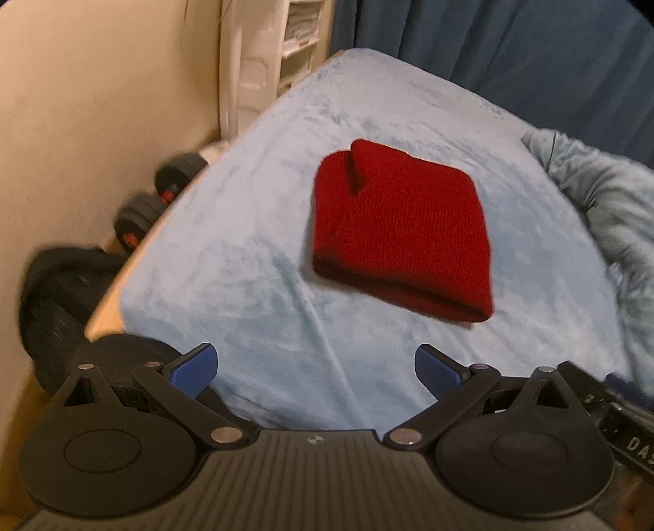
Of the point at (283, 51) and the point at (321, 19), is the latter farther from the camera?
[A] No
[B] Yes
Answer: B
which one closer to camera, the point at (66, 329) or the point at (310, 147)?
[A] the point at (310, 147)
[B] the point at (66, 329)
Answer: B
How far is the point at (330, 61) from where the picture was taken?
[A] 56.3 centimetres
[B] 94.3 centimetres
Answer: B
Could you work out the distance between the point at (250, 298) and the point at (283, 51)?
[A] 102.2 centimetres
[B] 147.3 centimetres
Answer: A
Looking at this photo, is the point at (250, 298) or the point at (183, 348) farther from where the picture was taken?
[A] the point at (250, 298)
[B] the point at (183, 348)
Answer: A
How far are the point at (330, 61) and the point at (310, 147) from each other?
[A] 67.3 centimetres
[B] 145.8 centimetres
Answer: A
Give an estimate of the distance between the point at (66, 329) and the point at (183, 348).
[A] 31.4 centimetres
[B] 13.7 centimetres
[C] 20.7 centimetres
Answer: A
